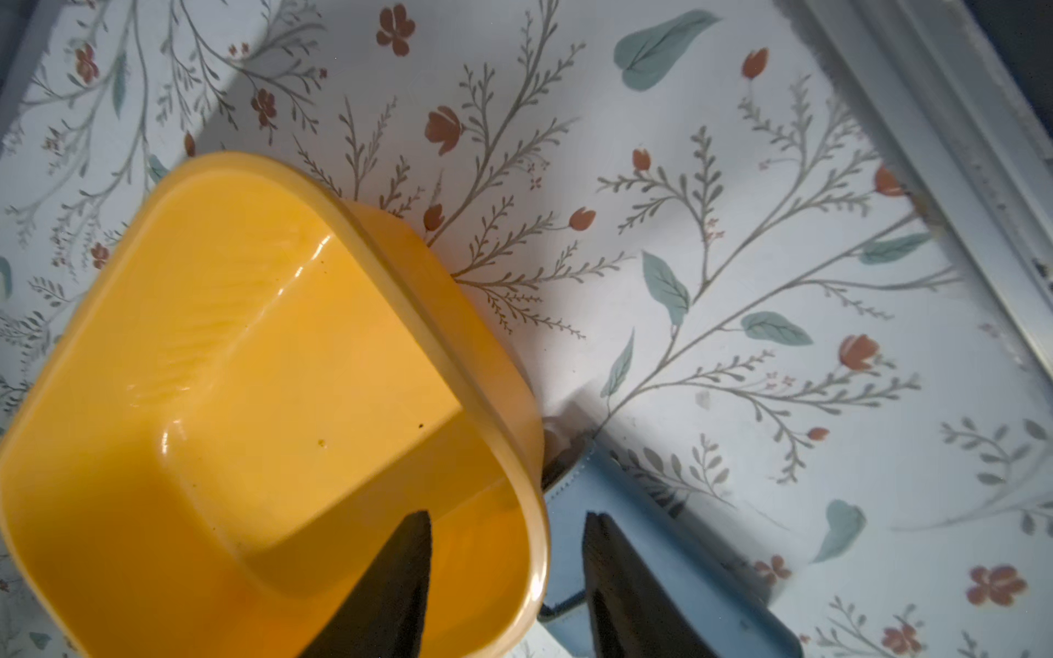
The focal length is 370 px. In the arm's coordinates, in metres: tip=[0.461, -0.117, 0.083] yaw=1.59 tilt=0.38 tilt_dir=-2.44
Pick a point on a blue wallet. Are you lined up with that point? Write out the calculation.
Blue wallet: at (729, 618)
Where the gripper would land: (521, 511)
Gap right in the image ~ 0.071 m
Gap up in the image ~ -0.060 m
Image right, in the arm's axes = (cos(yaw), sin(yaw)) = (cos(1.59), sin(1.59)) = (-0.019, 1.000)
Image up, in the arm's axes = (-sin(yaw), cos(yaw)) = (-1.000, -0.019)
Move = gap right * image right + gap up * image up = 0.071 * (-0.019, 1.000) + (-0.060) * (-1.000, -0.019) = (0.059, 0.072) m
New position = tip + move = (0.461, -0.117) + (0.059, 0.072) = (0.520, -0.045) m
Distance to move = sqrt(0.059**2 + 0.072**2) = 0.093 m
Lined up (within 0.02 m)? 0.093 >= 0.02, so no
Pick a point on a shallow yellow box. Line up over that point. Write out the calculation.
Shallow yellow box: at (279, 391)
Where the gripper would land: (521, 511)
Gap right in the image ~ -0.148 m
Gap up in the image ~ -0.002 m
Image right, in the arm's axes = (cos(yaw), sin(yaw)) = (cos(1.59), sin(1.59)) = (-0.019, 1.000)
Image up, in the arm's axes = (-sin(yaw), cos(yaw)) = (-1.000, -0.019)
Move = gap right * image right + gap up * image up = -0.148 * (-0.019, 1.000) + (-0.002) * (-1.000, -0.019) = (0.005, -0.148) m
New position = tip + move = (0.461, -0.117) + (0.005, -0.148) = (0.466, -0.265) m
Distance to move = sqrt(0.005**2 + (-0.148)**2) = 0.148 m
Lined up before moving (within 0.02 m)? 0.148 >= 0.02, so no
